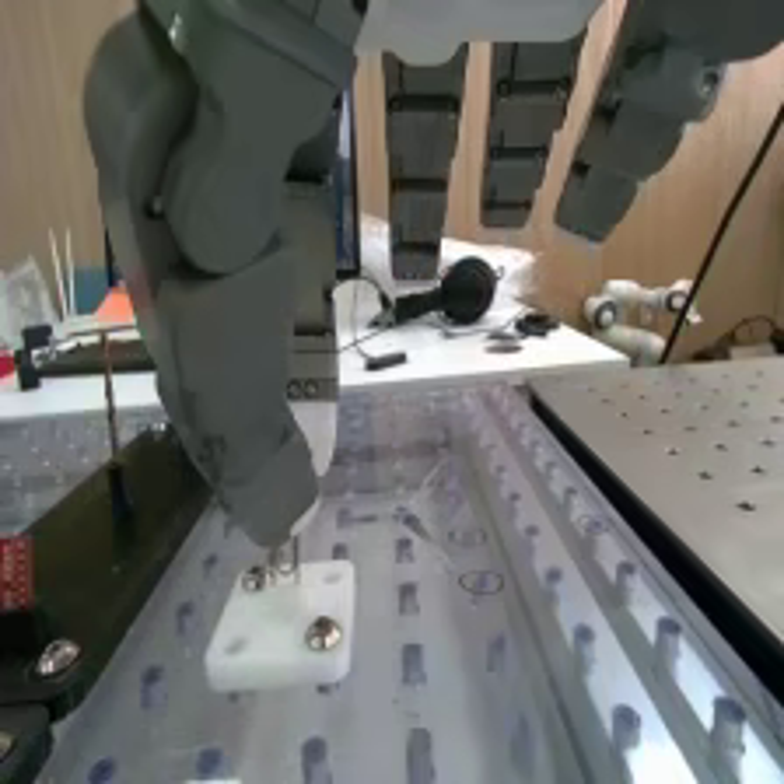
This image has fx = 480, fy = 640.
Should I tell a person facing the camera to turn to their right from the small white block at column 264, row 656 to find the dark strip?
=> Yes.
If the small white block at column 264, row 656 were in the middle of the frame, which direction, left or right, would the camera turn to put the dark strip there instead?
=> Left.
